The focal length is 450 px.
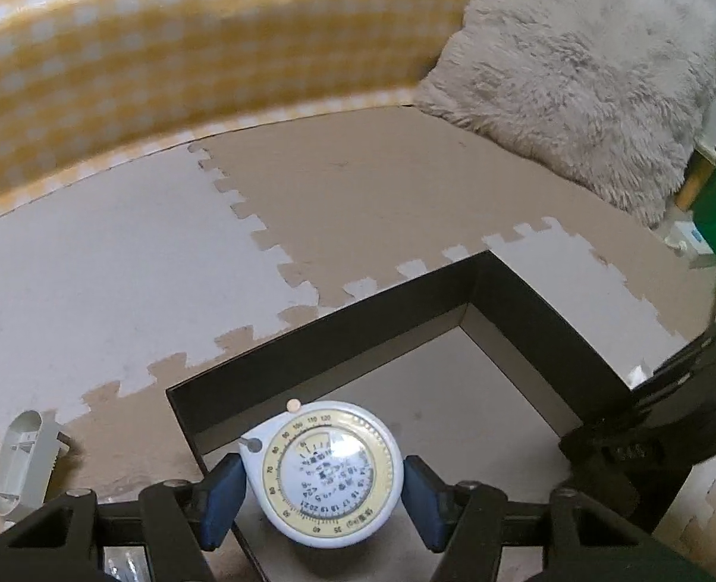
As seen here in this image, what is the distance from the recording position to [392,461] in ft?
0.441

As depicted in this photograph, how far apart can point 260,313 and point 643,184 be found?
46.9 centimetres

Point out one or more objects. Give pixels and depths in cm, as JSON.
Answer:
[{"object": "box", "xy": [519, 309], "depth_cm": 25.0}]

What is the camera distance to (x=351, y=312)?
0.214 metres

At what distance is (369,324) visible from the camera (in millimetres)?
231

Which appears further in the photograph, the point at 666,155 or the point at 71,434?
the point at 666,155

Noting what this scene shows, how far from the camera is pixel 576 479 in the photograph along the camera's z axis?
0.740ft

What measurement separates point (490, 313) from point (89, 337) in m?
0.265

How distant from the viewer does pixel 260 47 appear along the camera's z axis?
0.420 meters

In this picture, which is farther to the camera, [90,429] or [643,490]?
[90,429]

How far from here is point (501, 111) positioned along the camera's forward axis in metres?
0.503

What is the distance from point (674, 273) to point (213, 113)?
55.0 centimetres

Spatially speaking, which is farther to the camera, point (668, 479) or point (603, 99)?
point (603, 99)

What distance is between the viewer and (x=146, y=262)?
316mm

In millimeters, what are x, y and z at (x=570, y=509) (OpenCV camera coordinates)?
(48, 45, 81)

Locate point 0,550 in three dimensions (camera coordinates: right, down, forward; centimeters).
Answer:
(-6.4, 4.4, 5.0)

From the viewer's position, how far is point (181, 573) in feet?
0.190

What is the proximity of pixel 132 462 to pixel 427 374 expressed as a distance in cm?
18.2
